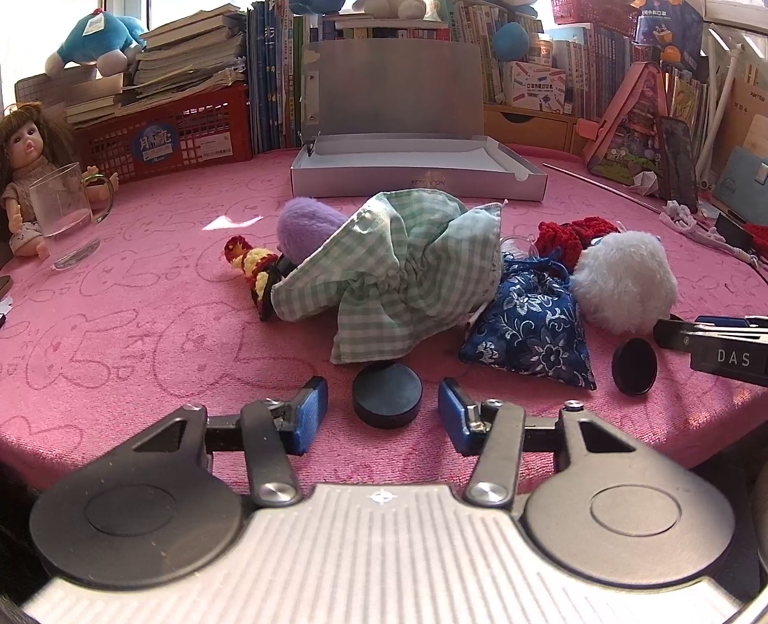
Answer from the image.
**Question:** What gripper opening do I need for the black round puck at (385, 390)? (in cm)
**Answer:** 3.2 centimetres

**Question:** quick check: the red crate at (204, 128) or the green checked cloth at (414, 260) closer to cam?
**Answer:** the green checked cloth

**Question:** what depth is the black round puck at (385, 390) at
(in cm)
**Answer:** 16.3 centimetres

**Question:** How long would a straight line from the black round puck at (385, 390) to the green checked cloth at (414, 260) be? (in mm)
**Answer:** 66 millimetres

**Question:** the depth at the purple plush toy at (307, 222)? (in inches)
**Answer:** 7.4 inches

